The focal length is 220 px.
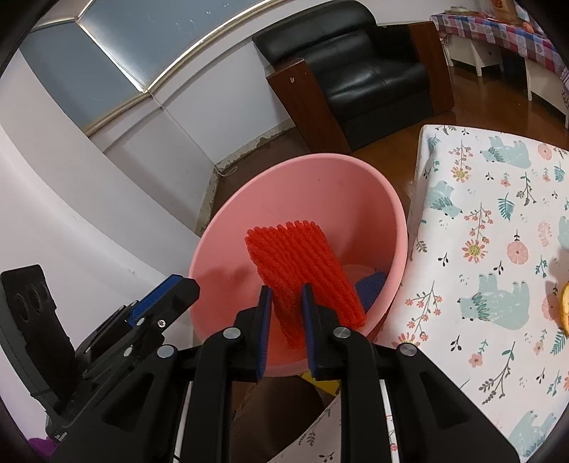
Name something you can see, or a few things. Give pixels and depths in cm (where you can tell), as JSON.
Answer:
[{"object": "floral bear cloth", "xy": [480, 249]}, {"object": "red foam net sleeve", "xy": [302, 267]}, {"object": "pink bin", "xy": [398, 228], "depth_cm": 13.4}]

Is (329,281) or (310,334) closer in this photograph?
(310,334)

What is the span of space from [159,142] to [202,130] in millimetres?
445

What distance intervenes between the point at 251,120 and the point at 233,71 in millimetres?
445

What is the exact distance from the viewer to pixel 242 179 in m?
1.52

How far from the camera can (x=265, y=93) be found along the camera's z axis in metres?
1.40

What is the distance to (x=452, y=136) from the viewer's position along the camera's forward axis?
0.576ft

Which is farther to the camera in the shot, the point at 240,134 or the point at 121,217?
the point at 240,134

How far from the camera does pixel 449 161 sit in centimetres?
16.8

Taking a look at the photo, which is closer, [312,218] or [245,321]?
[245,321]

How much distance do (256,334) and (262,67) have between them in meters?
1.70

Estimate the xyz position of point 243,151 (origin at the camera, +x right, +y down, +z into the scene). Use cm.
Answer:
(-35.5, -70.3, 174.7)

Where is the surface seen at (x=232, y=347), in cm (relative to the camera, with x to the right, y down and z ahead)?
(-2.0, 4.2, 7.2)

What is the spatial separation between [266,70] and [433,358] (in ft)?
4.61

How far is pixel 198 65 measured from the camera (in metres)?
1.11

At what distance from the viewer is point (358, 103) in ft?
2.64

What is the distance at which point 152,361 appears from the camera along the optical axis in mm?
58

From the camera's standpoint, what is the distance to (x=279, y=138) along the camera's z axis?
5.288 feet
